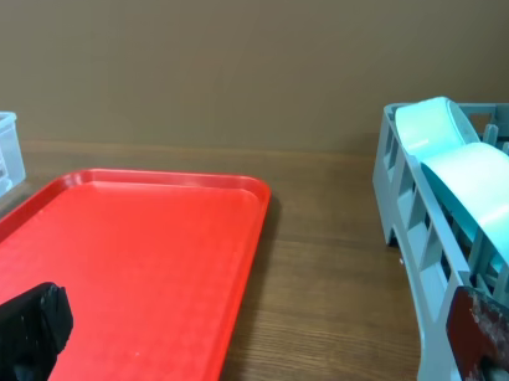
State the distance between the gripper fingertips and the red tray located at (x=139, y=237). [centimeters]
Approx. 37.2 cm
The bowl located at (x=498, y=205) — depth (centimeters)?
Approx. 26.5 cm
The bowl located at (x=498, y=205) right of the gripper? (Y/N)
Y
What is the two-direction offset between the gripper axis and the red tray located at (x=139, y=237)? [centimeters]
12.9 cm to the left / 19.2 cm down
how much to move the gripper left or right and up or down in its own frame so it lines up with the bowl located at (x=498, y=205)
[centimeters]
16.0 cm to the right / 6.8 cm down
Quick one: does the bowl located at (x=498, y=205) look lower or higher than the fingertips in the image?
Higher
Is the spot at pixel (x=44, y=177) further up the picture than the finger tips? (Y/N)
Y
